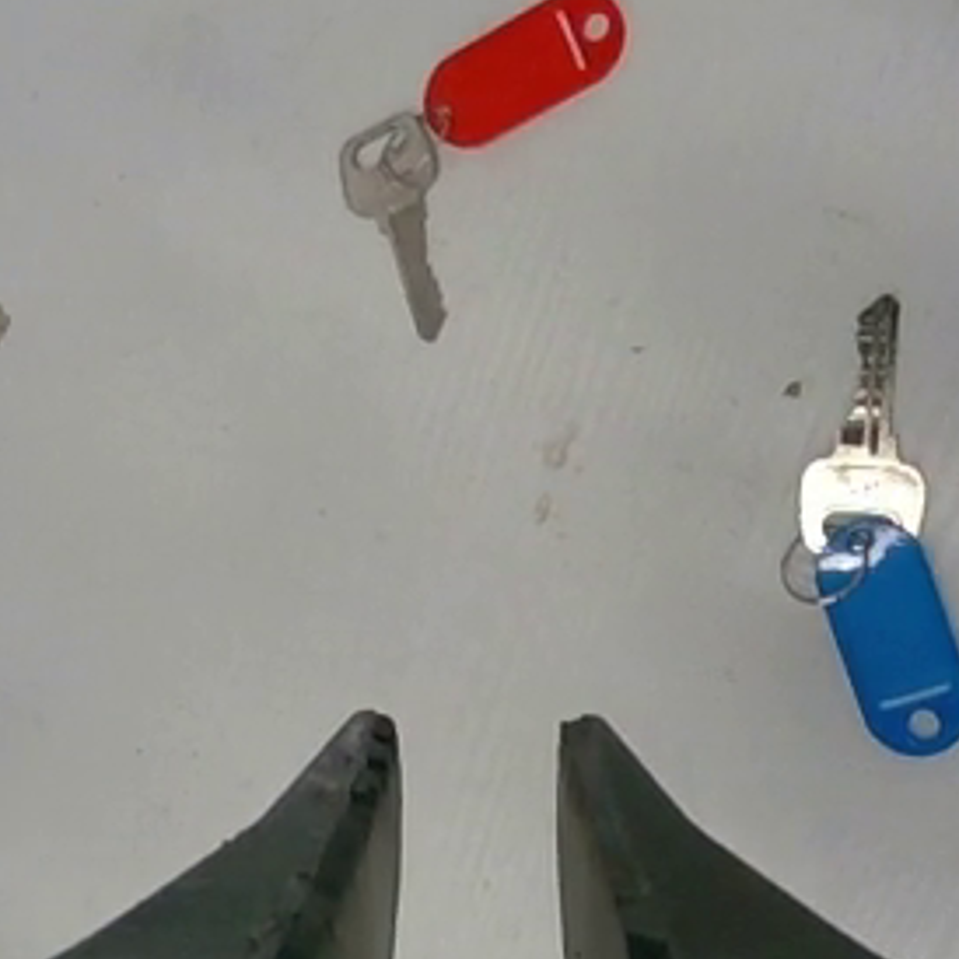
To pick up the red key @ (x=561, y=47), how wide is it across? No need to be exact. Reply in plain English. 2 centimetres wide.
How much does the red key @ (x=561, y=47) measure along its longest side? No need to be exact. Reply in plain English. Maybe 5 centimetres.
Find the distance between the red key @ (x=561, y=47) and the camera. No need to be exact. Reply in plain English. About 30 centimetres from the camera.
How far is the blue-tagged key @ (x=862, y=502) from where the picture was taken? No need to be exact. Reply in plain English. Its depth is about 27 centimetres.
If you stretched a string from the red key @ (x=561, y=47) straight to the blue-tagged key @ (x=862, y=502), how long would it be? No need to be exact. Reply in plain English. About 12 centimetres, straight-line.
